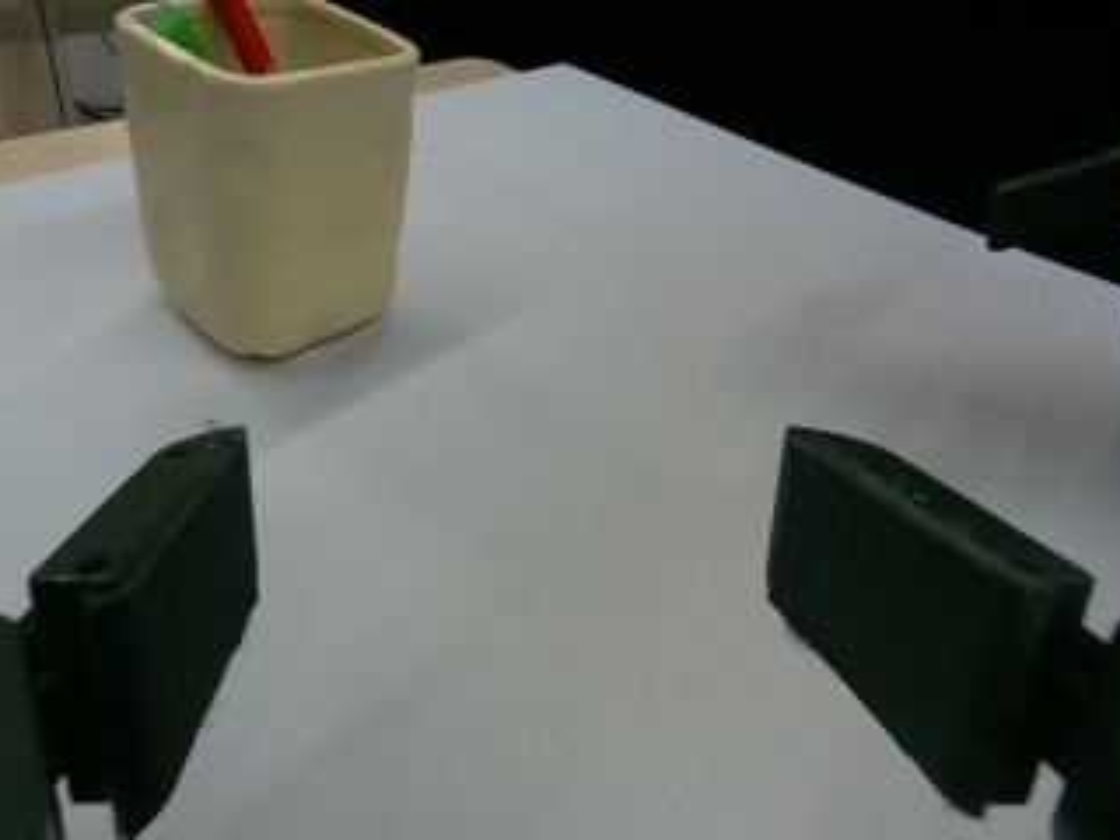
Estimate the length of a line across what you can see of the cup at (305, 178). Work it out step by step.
Actual size ≈ 9.8 cm
Edges: (138, 178), (407, 178)
Apparent size = 407 − 138 = 269 px
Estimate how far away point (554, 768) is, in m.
0.196
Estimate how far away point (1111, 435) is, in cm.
34.1
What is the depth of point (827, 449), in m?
0.089
